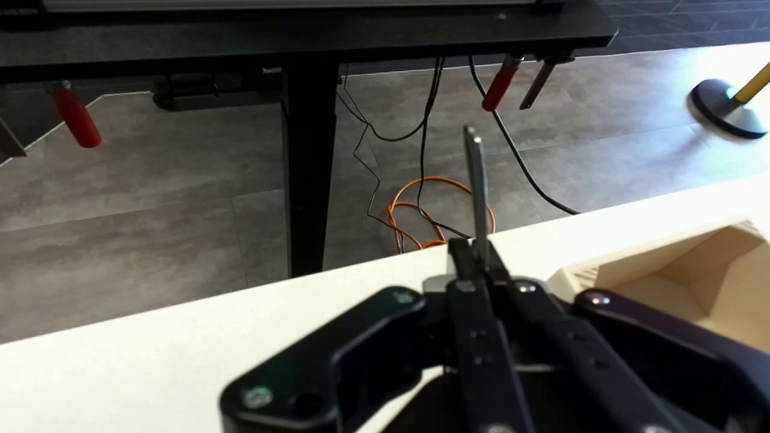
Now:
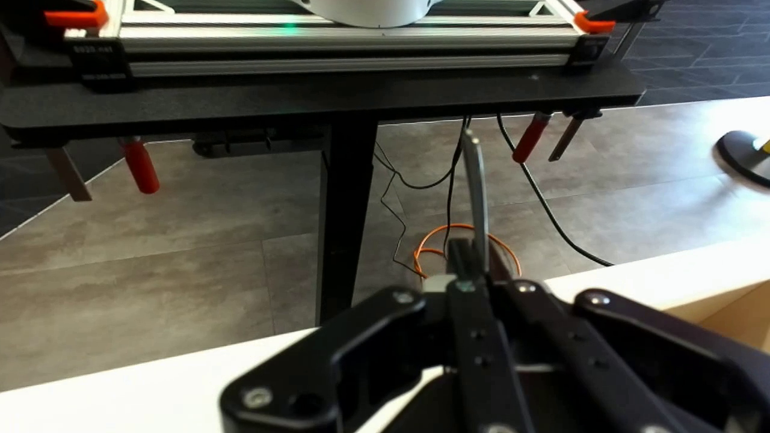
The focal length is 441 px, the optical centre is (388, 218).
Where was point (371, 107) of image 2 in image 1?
[326, 48]
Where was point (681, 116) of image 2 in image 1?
[658, 65]
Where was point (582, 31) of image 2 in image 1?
out of view
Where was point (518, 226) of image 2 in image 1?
[492, 178]
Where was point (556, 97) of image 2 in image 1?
[525, 38]
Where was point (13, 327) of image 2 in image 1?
out of view
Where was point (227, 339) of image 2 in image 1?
[199, 296]
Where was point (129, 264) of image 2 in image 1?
[91, 224]
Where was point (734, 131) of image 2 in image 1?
[709, 79]
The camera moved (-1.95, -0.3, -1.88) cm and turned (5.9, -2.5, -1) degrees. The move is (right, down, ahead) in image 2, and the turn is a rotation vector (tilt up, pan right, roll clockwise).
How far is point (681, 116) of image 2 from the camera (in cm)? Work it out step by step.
Same point in image 1: (658, 65)
Lens distortion: small
With the camera's turn undone = (658, 65) rotated by (-5.9, 2.5, 1) degrees = (679, 116)
Disparity in x = 679 - 681 = -2 px, too small to triangulate
Depth by eye ≈ 202.1 cm
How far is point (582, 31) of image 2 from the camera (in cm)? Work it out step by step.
Same point in image 1: out of view, so can't triangulate
Depth by eye ≈ 46.9 cm
